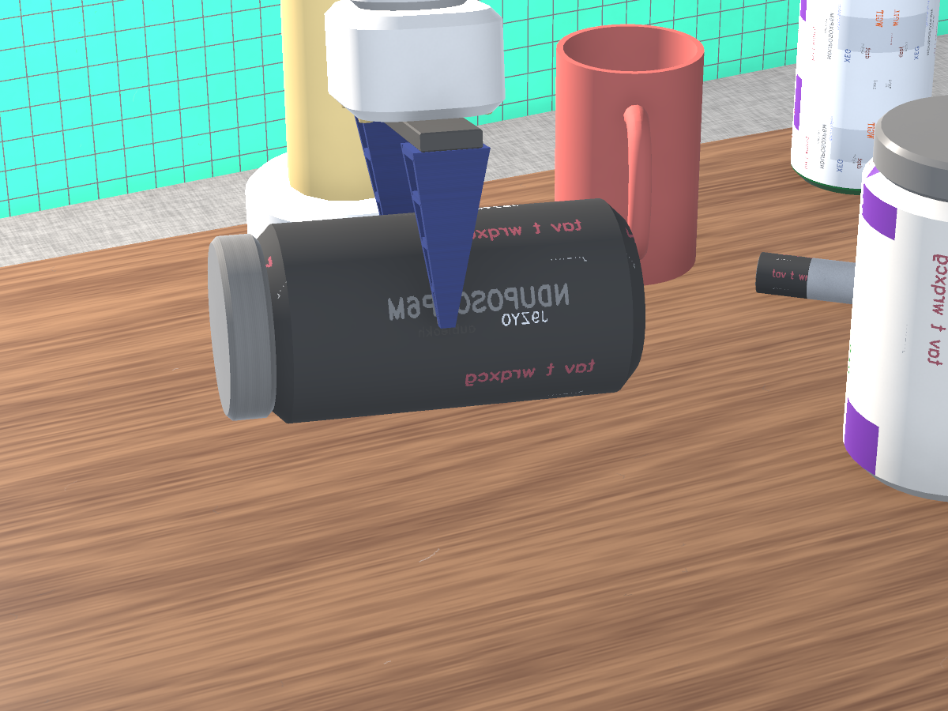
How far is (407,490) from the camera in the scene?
886 mm

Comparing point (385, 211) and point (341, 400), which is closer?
point (341, 400)

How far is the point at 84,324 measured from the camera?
3.330ft

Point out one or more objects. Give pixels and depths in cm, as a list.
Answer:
- jar (382, 335): 75.3 cm

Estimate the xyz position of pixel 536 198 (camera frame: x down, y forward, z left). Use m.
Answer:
(-0.076, 1.136, -0.030)

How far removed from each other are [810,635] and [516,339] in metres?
0.146

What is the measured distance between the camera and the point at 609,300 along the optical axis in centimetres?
76.8

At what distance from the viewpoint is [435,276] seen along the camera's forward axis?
74.1 cm

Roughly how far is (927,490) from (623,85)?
9.35 inches

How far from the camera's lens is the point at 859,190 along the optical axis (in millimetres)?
1132

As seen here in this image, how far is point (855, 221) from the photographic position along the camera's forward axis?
1.109m

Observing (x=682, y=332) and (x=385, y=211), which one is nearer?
(x=385, y=211)

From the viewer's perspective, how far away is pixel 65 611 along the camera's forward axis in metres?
0.812

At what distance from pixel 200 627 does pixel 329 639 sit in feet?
0.149

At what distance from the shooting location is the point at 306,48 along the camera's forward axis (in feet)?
3.342

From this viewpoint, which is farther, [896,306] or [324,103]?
[324,103]

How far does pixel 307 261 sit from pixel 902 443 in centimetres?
24.9

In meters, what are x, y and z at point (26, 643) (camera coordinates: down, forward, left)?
(0.098, 0.795, 0.152)
